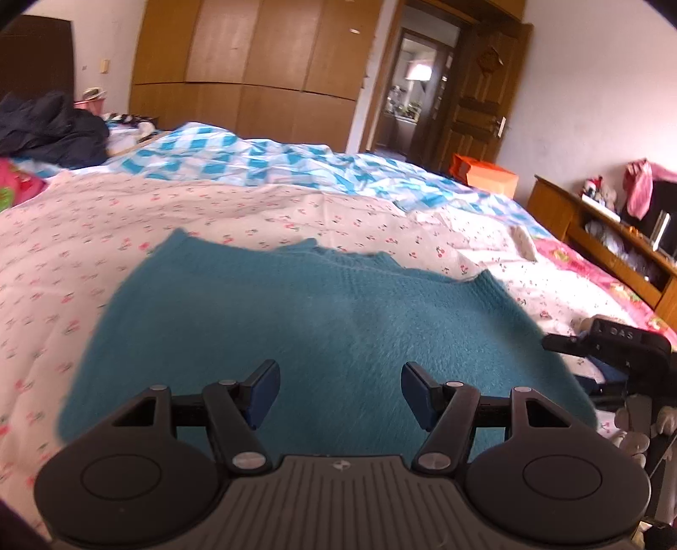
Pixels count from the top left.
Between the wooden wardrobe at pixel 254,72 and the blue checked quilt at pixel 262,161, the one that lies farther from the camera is the wooden wardrobe.
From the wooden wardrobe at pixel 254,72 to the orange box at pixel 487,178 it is 160 centimetres.
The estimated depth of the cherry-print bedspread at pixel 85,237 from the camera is 29 centimetres.
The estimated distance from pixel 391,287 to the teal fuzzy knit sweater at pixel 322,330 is 10 centimetres.
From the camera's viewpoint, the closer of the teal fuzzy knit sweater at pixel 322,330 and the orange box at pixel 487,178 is the teal fuzzy knit sweater.
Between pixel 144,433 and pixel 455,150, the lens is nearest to pixel 144,433.
